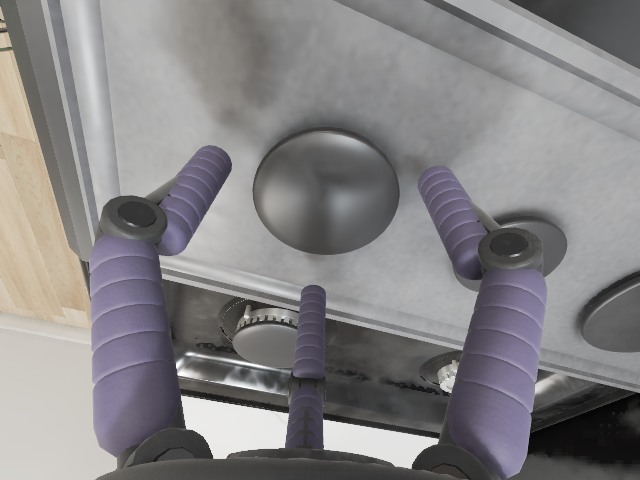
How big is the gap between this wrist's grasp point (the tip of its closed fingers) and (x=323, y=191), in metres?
0.020

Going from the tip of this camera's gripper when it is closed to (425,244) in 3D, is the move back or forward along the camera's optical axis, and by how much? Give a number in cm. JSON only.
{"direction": "forward", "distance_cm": 4.2}

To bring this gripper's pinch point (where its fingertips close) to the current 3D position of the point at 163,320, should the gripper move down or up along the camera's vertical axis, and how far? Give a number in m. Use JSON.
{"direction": "down", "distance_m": 0.022}

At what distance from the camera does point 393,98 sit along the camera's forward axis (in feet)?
0.397

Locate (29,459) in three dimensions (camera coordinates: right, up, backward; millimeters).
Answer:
(-1499, -1132, -1537)

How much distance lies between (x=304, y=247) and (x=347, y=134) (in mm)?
66

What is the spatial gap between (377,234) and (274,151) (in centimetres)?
6.7

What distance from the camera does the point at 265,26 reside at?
0.350 ft

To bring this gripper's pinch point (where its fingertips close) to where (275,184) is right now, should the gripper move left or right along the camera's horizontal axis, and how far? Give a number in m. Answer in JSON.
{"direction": "left", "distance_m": 0.021}

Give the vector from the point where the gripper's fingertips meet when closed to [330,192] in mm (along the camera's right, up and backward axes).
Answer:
(5, 17, -9)

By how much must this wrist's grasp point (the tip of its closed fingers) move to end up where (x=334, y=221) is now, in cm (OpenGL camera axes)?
(0.7, 0.4, -2.1)

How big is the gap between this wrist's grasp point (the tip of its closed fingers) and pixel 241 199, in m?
0.052

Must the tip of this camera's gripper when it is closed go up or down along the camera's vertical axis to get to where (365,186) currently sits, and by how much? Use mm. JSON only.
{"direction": "up", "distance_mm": 19}

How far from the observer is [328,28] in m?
0.107

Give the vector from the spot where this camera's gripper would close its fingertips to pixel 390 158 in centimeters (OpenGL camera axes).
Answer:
(3.2, 3.2, -0.8)

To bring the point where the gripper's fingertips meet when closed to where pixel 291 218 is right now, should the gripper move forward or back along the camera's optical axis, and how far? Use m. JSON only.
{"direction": "forward", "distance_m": 0.021}

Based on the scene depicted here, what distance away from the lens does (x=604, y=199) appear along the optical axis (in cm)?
14.8

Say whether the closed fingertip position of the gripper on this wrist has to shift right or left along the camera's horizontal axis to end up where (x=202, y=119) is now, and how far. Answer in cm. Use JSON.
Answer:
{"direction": "left", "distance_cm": 5.1}

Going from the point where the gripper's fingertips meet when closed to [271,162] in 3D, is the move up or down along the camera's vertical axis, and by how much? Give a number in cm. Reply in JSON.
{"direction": "up", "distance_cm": 2.9}

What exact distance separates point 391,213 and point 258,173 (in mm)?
67
